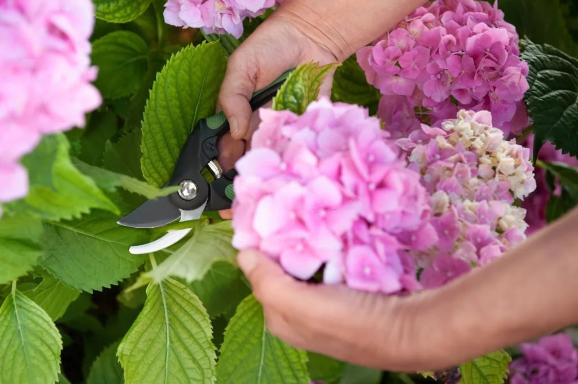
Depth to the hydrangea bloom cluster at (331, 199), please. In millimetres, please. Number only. 576
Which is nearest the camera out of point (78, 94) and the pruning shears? point (78, 94)
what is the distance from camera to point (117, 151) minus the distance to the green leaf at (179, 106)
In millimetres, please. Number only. 169
